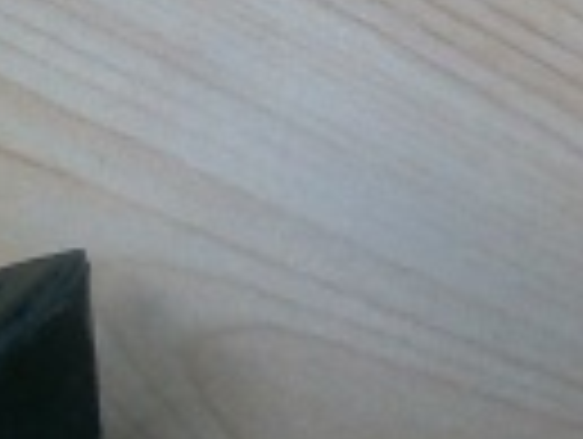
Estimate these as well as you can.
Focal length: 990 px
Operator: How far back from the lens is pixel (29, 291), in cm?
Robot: 8.2 centimeters
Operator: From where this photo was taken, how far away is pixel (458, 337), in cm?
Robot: 10.7 centimeters
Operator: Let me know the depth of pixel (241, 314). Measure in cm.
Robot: 11.1 centimeters
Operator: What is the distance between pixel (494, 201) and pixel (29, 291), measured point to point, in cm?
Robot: 5.6 centimeters
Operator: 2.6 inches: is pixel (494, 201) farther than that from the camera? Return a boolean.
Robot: true
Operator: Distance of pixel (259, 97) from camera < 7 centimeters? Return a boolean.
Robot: false
